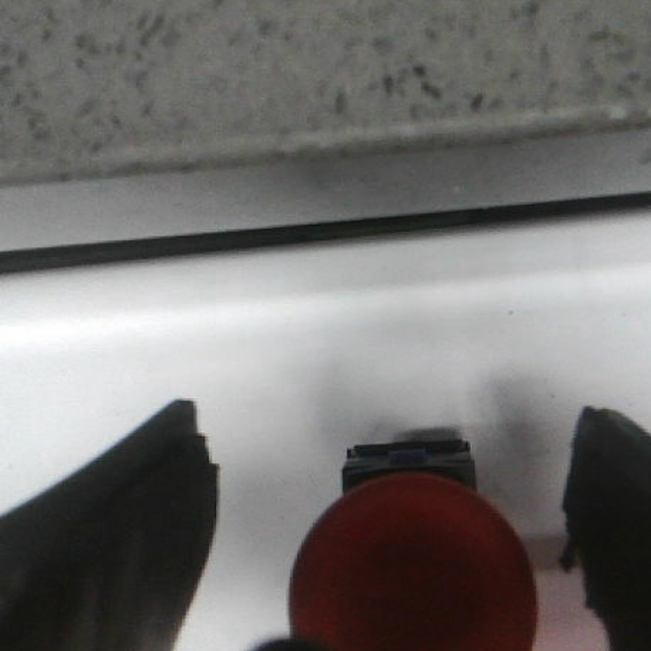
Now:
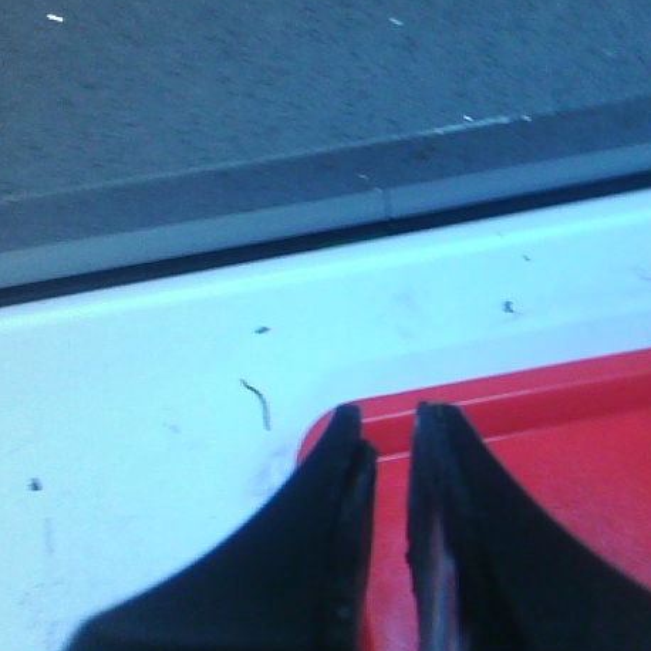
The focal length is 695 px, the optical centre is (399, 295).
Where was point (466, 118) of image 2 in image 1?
out of view
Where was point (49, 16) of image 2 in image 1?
out of view
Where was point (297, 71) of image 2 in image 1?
out of view
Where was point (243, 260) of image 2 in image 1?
[129, 257]
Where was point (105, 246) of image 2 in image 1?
out of view
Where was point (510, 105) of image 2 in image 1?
out of view
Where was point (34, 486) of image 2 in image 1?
out of view
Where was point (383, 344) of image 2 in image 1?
hidden
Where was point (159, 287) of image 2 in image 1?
out of view
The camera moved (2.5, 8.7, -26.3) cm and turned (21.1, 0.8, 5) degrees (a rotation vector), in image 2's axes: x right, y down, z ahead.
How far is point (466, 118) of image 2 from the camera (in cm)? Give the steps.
In image 1: out of view, so can't triangulate
Depth ≈ 36.0 cm
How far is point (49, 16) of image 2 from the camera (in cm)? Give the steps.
In image 1: out of view, so can't triangulate
Depth ≈ 40.8 cm
